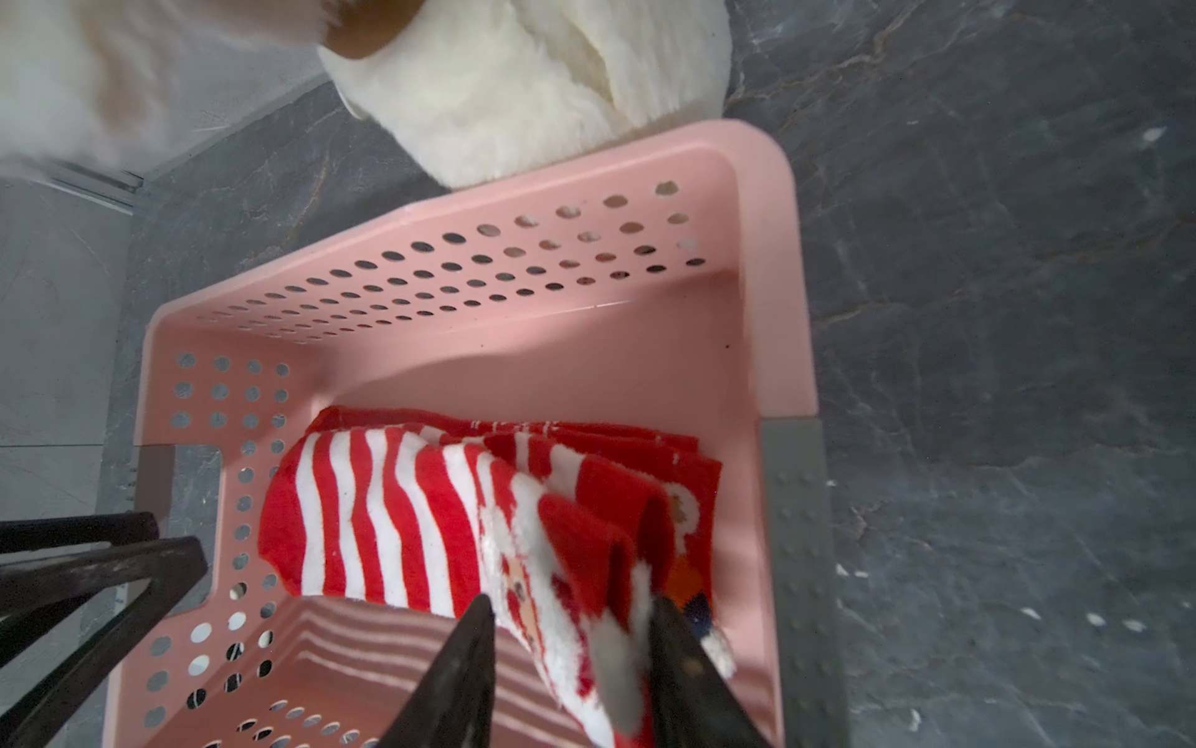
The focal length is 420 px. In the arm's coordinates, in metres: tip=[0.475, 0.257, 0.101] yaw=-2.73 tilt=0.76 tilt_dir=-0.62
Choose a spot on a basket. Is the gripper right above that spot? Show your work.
Basket: at (595, 289)
Where the gripper would land: (670, 542)
Error right in the picture ~ -0.023 m
Error up in the picture ~ 0.096 m
Picture right, in the arm's axes = (cos(yaw), sin(yaw)) = (cos(-2.73), sin(-2.73)) = (-0.916, -0.400)
Picture up, in the arm's axes = (-sin(yaw), cos(yaw)) = (0.400, -0.916)
Move = error right * picture right + error up * picture up = -0.023 * (-0.916, -0.400) + 0.096 * (0.400, -0.916) = (0.059, -0.079) m
Goal = tip + move = (0.475, 0.257) + (0.059, -0.079) = (0.534, 0.178) m
Length of the move = sqrt(0.059**2 + (-0.079)**2) = 0.099 m
Lined up (within 0.02 m)? 0.099 >= 0.02, so no
